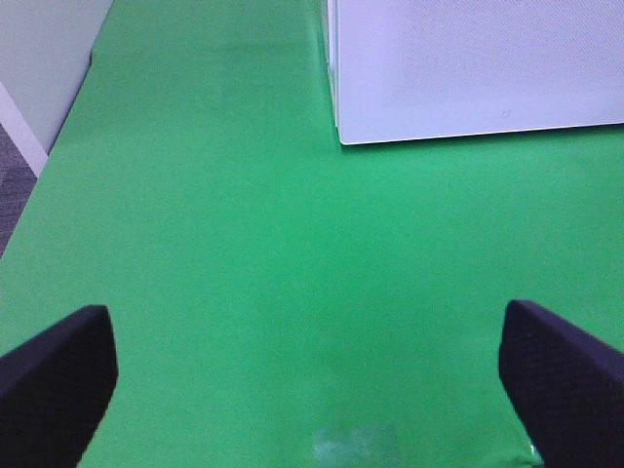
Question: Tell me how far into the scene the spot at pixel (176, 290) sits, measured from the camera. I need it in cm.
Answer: 43.8 cm.

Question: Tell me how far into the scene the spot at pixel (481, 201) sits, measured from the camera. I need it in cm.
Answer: 48.7 cm.

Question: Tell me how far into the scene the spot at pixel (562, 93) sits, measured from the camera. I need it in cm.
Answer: 50.8 cm.

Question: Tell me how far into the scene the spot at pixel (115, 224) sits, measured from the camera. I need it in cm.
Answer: 50.0 cm.

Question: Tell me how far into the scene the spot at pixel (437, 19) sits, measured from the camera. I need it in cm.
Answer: 44.2 cm.

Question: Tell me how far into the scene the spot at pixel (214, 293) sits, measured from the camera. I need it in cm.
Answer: 43.2 cm.

